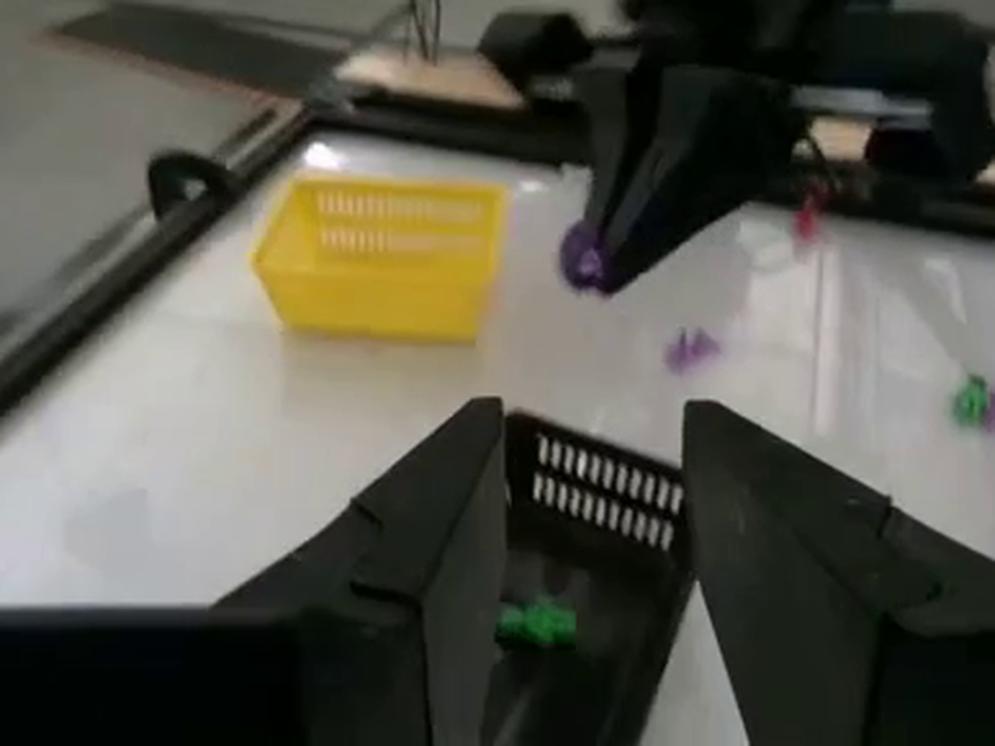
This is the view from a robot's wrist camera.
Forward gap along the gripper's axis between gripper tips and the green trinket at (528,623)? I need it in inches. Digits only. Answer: 7.8
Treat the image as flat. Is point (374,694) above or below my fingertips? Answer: below
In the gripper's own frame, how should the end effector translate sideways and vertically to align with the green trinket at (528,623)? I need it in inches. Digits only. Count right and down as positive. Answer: -0.3, 8.2
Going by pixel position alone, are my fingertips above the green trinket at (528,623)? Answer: yes
